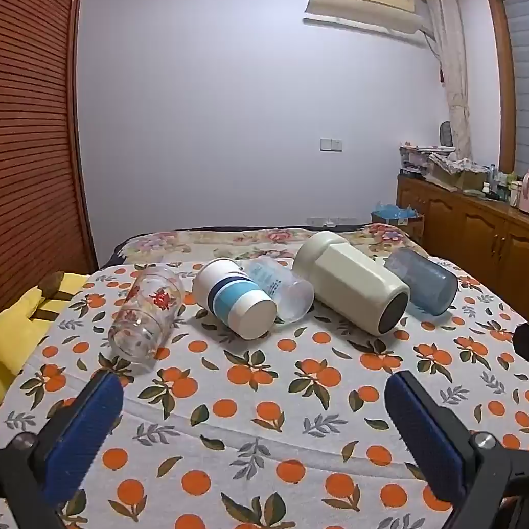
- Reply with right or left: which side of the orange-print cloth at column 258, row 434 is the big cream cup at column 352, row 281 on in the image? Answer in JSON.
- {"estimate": "right"}
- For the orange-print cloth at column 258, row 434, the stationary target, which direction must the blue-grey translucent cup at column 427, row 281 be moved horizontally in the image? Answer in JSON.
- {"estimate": "left"}
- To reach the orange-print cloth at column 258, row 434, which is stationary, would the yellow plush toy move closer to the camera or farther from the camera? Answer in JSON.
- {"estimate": "closer"}
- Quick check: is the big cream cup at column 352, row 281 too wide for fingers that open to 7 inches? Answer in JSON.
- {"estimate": false}
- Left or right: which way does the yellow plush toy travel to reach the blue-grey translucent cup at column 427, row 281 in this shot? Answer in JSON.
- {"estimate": "right"}
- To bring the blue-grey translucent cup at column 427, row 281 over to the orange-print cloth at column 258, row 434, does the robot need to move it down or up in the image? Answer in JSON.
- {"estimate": "down"}
